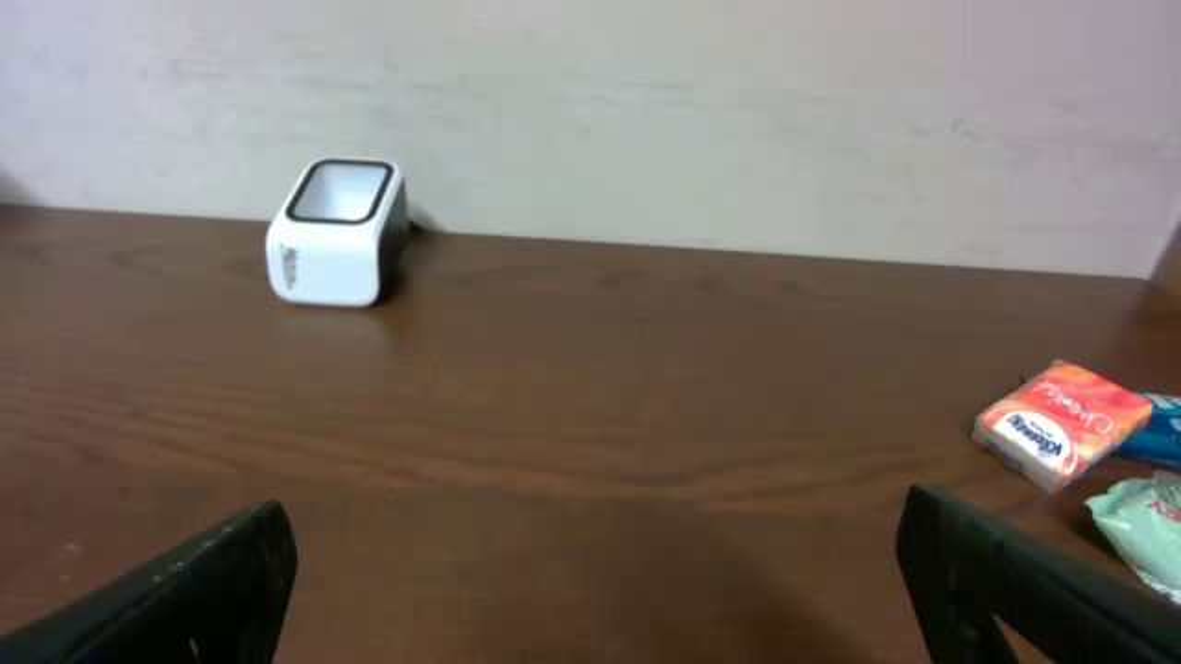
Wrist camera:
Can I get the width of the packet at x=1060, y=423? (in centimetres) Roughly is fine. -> Looks like 6 centimetres.
